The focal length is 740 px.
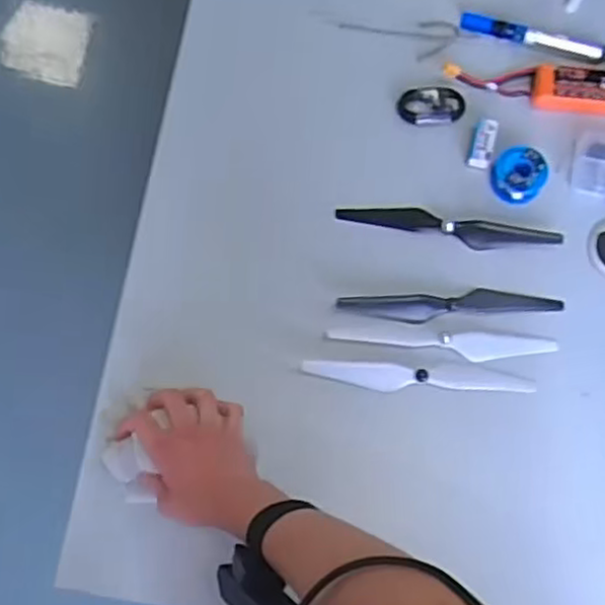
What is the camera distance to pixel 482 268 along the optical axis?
76.3 centimetres

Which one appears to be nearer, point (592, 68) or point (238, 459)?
point (238, 459)

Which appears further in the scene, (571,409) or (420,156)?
(420,156)

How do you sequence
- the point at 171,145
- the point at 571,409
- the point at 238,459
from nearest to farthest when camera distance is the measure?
the point at 238,459 < the point at 571,409 < the point at 171,145

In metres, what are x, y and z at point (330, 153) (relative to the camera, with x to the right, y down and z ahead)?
(0.031, -0.161, 0.814)

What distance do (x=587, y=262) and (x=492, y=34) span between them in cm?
28.2

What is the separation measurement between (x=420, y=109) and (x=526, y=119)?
0.118 meters

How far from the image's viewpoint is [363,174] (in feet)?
2.646

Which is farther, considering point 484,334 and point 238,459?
point 484,334

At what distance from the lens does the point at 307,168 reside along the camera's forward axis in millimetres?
812

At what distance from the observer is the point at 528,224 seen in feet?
2.609

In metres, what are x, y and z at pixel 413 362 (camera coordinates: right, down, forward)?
(0.112, 0.060, 0.730)

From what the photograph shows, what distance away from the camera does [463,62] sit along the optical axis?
2.725 ft

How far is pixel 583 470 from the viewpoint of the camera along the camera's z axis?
715 mm

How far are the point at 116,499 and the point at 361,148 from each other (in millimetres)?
445

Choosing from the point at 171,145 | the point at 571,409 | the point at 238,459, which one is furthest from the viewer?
the point at 171,145

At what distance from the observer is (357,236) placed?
80.1 centimetres

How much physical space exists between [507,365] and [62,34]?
1.374m

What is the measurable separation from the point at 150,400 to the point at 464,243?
35.9 centimetres

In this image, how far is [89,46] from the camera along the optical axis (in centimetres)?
168.1

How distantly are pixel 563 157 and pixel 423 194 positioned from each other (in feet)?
0.525

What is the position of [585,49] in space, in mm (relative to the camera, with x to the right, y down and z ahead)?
(310, -276, 821)

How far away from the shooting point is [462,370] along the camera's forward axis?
0.733 meters
